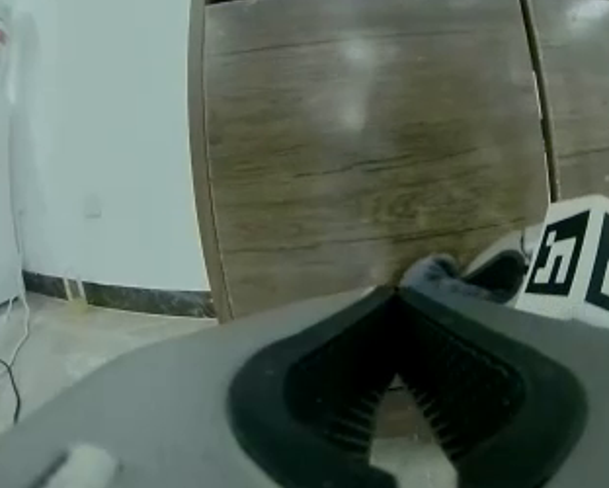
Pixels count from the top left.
Q: Which of point (561, 264) and point (373, 200) is at the front, depth-wise? Return JSON.
A: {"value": "point (561, 264)"}
Q: depth check: point (161, 258) beyond point (278, 110)? Return JSON.
A: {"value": true}
Q: Depth of point (428, 151) from the viewer (cm)? Return JSON.
A: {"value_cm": 25.8}
Q: Give me the range from the camera to point (178, 182). Use cm. Return JSON.
A: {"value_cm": 89.5}
Q: Please report the distance between the lens and point (135, 155). Use cm. Return JSON.
A: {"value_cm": 89.8}
